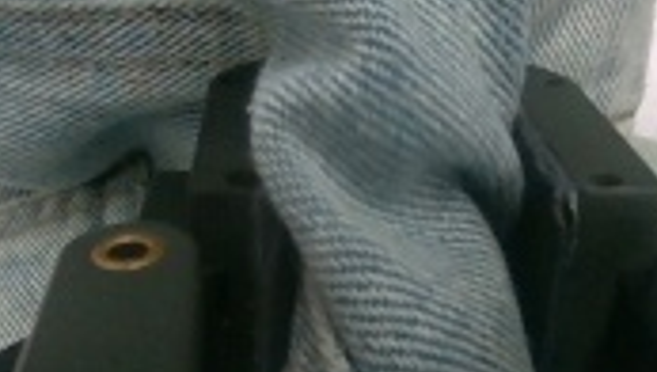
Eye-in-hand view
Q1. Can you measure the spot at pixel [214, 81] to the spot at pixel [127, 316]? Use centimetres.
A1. Approximately 4.1cm.

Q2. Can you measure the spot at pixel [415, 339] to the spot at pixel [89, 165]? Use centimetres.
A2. Approximately 6.3cm.

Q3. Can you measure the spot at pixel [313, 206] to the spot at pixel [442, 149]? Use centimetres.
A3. Approximately 1.5cm.

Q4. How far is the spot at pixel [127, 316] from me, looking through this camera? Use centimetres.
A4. The spot at pixel [127, 316] sits about 7.0cm away.

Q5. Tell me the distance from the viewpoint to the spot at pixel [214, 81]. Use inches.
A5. Approximately 4.1in.

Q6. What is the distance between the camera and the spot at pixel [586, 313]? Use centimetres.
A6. Somewhere near 8.6cm.

